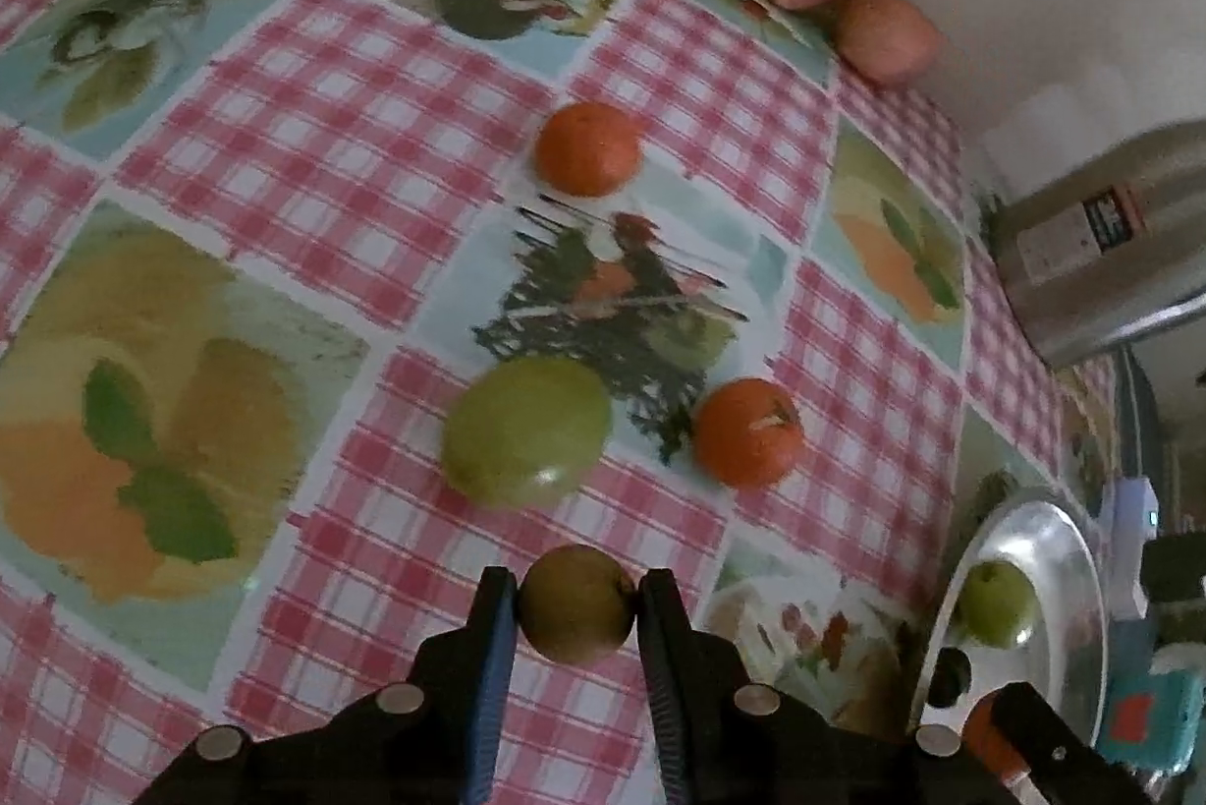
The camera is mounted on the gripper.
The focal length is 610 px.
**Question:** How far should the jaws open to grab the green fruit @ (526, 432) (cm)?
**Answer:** 4.4 cm

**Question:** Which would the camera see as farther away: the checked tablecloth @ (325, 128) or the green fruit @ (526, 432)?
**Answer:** the checked tablecloth

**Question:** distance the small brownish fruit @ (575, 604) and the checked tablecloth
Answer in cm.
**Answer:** 17.6 cm

